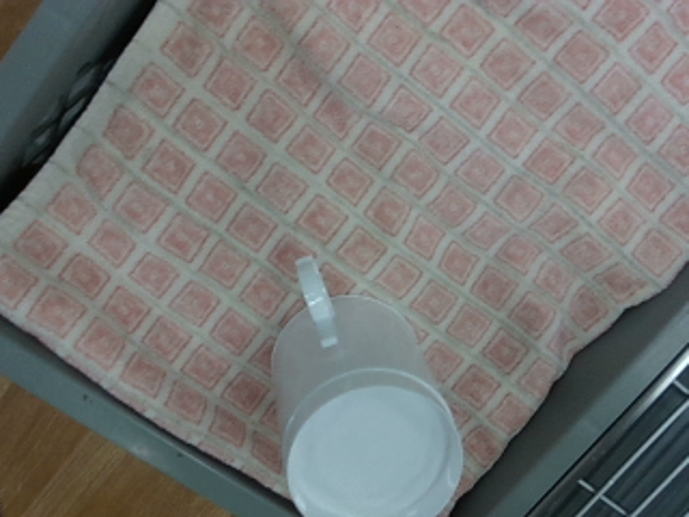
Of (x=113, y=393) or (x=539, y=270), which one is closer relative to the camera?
(x=113, y=393)

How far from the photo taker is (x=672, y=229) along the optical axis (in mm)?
309

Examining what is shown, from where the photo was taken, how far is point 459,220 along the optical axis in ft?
1.00

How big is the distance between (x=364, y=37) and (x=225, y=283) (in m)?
0.12

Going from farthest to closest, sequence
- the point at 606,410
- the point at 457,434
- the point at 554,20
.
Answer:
1. the point at 606,410
2. the point at 554,20
3. the point at 457,434

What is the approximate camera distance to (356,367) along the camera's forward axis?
241 millimetres

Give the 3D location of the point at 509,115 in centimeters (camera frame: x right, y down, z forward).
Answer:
(6.9, -6.4, 29.6)

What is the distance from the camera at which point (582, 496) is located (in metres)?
0.42

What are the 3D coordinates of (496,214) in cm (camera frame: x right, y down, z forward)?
(6.5, -2.0, 30.5)

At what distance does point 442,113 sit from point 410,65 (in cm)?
2.5

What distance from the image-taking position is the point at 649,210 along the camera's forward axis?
1.012ft

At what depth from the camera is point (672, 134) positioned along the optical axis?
0.988 ft

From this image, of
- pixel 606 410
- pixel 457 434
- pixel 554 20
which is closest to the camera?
pixel 457 434

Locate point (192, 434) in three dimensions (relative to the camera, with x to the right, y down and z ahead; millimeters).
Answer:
(-71, 77, 290)

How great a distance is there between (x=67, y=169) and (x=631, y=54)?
24.7 centimetres

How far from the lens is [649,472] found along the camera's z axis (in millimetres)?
412

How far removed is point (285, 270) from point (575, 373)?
0.15 metres

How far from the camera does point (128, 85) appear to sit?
27.6cm

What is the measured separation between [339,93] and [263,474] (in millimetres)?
175

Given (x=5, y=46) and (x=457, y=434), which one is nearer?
(x=457, y=434)

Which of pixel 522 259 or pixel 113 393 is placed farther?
pixel 522 259

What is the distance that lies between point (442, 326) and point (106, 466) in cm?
24.8

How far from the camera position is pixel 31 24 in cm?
24.4
